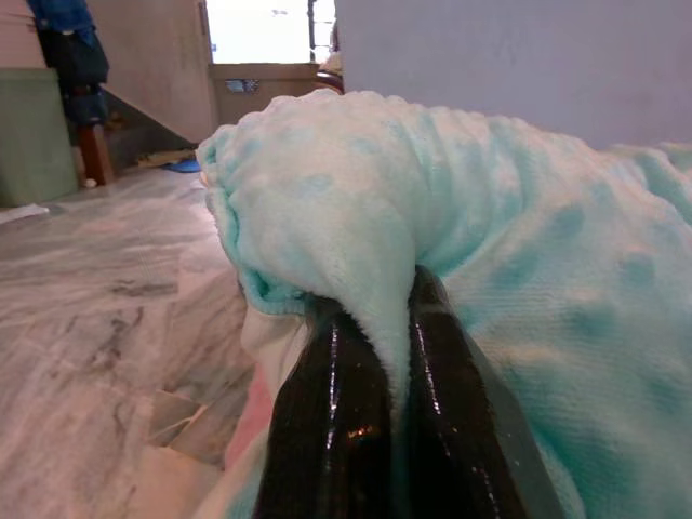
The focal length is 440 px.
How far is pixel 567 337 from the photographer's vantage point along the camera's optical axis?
0.290 ft

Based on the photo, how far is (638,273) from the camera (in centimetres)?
9.6

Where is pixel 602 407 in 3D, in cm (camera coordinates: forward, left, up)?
(8.0, -4.7, -2.7)

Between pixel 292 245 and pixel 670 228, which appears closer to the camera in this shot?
pixel 292 245

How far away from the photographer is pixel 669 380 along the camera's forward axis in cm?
8.4

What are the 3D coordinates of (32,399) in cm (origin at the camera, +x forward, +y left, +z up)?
(80.2, 57.9, -25.6)

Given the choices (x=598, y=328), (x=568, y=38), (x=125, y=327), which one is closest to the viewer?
(x=598, y=328)

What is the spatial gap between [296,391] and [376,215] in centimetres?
3.5

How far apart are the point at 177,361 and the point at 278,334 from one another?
0.873 meters

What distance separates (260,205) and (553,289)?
66mm

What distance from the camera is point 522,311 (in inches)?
3.69

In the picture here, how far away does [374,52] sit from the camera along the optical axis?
40.8cm

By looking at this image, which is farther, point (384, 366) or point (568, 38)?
point (568, 38)

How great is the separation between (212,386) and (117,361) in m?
0.225

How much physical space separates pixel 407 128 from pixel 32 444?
0.874 metres

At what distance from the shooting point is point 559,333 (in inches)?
3.50

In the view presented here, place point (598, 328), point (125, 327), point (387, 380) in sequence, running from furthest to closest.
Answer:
point (125, 327) > point (598, 328) > point (387, 380)

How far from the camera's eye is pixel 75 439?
28.70 inches

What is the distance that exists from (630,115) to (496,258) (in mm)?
404

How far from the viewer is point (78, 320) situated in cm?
102.6

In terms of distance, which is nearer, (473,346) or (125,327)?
(473,346)

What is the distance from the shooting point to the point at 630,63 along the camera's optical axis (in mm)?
396

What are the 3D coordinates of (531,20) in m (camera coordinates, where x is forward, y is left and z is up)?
(0.392, -0.165, 0.217)
